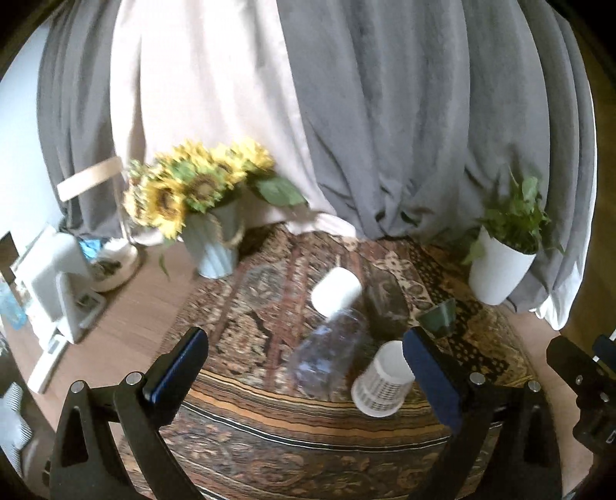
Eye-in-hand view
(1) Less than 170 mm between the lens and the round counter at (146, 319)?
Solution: Nope
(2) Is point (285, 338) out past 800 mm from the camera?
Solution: Nope
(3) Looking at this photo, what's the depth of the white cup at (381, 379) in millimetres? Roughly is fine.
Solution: Approx. 218 mm
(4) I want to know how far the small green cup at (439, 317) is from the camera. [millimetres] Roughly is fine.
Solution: Approx. 328 mm
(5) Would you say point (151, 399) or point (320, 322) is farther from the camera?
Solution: Point (320, 322)
